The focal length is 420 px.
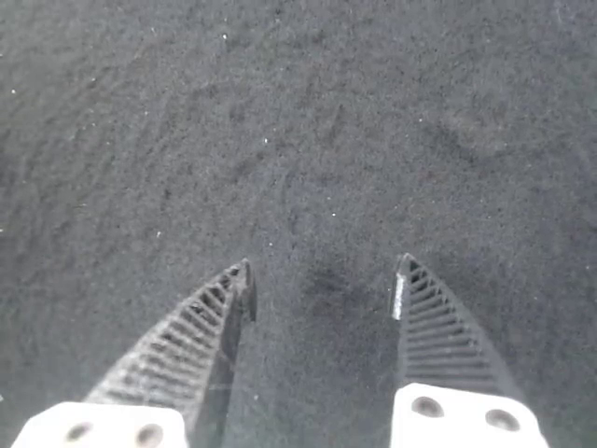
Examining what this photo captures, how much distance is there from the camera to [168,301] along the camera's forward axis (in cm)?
15.3

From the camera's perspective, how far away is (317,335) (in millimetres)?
148

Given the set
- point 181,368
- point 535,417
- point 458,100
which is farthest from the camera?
point 458,100

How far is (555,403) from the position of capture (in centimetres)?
14.0

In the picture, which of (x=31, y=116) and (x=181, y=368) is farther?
(x=31, y=116)

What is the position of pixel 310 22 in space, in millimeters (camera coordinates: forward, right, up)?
(169, 7, 77)

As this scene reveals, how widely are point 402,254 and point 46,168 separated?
5.44 inches

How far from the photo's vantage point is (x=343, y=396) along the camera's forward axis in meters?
0.144

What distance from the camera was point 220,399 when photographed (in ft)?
0.316

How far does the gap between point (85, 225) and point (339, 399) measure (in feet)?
0.366

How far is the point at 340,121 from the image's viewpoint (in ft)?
0.529

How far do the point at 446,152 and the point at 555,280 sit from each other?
0.058 metres

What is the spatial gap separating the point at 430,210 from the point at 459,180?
16 millimetres

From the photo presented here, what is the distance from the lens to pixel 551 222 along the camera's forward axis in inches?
5.93

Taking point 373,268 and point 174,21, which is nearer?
point 373,268

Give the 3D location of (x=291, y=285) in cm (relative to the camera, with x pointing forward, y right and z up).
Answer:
(15.2, -0.1, -2.4)

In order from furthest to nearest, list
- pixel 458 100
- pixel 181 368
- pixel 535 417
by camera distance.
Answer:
1. pixel 458 100
2. pixel 535 417
3. pixel 181 368

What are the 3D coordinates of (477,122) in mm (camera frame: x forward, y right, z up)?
(158, 68, 35)

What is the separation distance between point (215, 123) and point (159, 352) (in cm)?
9.7

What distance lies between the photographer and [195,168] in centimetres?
16.1

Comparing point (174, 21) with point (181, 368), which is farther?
point (174, 21)

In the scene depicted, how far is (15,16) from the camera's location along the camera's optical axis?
0.573 ft
